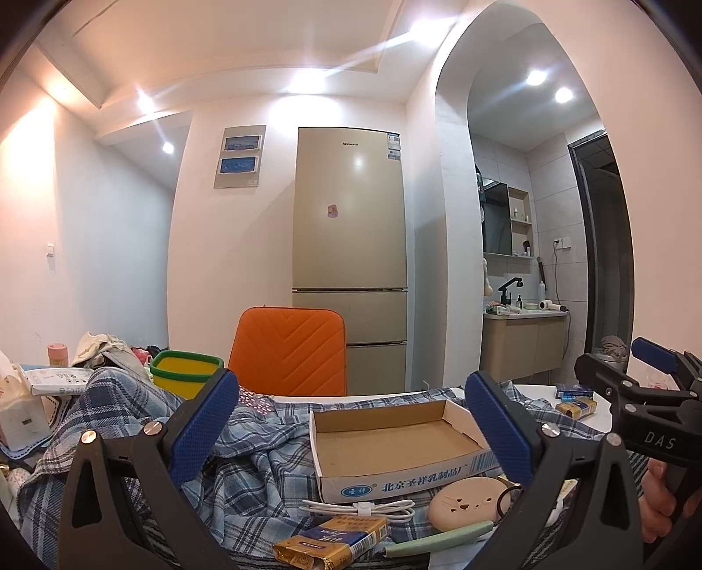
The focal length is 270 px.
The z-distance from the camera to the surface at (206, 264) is 1.6 meters.
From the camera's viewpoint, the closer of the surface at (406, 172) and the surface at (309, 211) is the surface at (309, 211).
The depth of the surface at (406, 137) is 1.8 meters.
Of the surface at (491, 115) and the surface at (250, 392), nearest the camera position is the surface at (250, 392).
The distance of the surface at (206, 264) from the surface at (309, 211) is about 0.9 meters.
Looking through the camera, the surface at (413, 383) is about 1.7 meters away.
